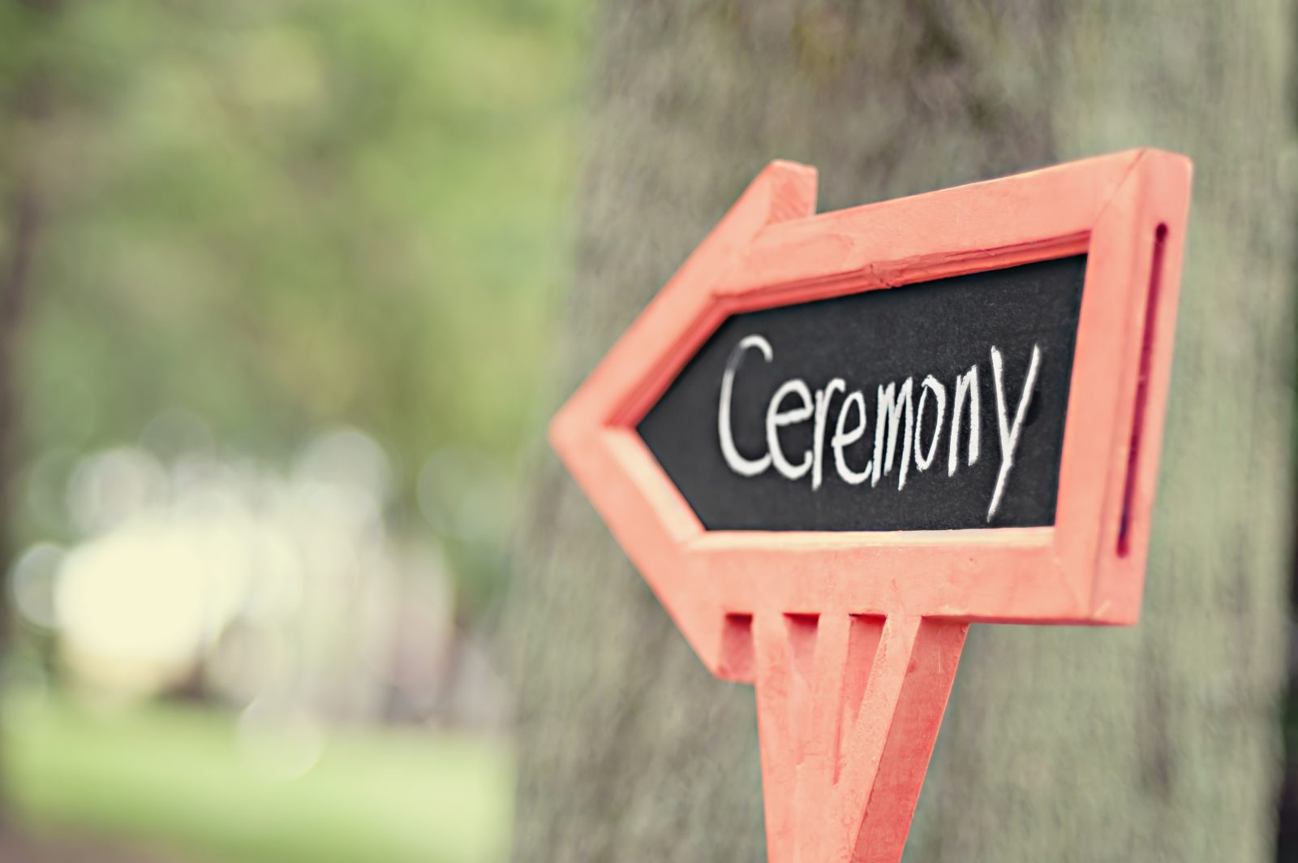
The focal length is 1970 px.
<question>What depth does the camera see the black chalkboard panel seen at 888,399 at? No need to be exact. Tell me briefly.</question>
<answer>The camera is 93 cm from the black chalkboard panel seen at 888,399.</answer>
